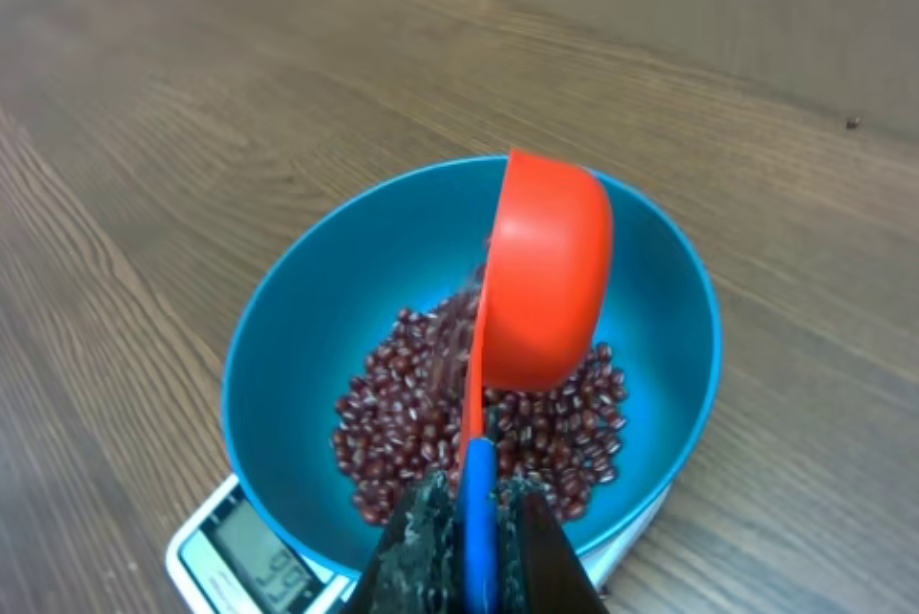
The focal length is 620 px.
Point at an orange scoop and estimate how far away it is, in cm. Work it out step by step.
Location: (549, 247)
Endpoints: (479, 300), (596, 321)
Span in pixels = √((596 − 479)² + (321 − 300)²) = 119 px
Actual span ≈ 2.9 cm
Distance = focal length × actual span / span in pixels = 620 × 2.9 / 119 = 15.1 cm
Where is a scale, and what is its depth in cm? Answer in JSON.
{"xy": [260, 592], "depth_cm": 25.2}
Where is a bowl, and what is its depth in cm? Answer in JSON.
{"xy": [388, 255], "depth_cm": 27.5}
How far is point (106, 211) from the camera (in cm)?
45.4
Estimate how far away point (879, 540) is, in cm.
24.3
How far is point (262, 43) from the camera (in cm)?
57.6
